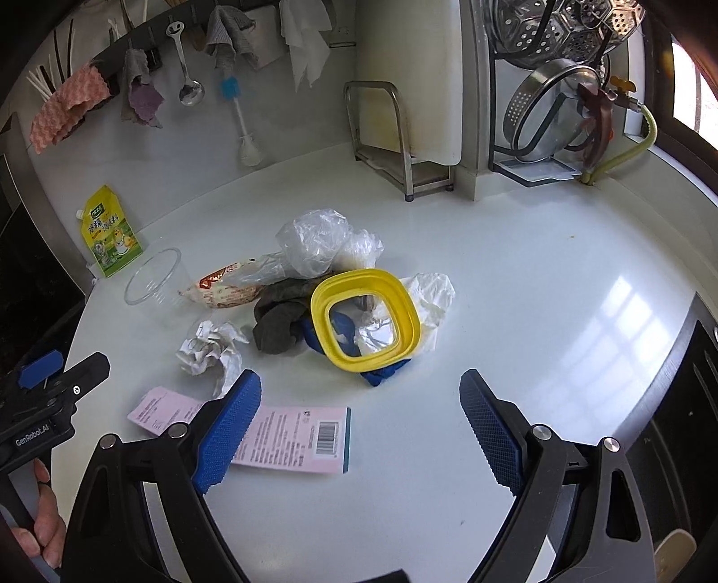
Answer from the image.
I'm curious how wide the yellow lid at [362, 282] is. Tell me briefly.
Just about 7.1 centimeters.
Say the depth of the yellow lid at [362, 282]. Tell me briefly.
Somewhere near 20.3 centimeters.
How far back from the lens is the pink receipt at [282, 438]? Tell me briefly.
About 17.8 centimeters.
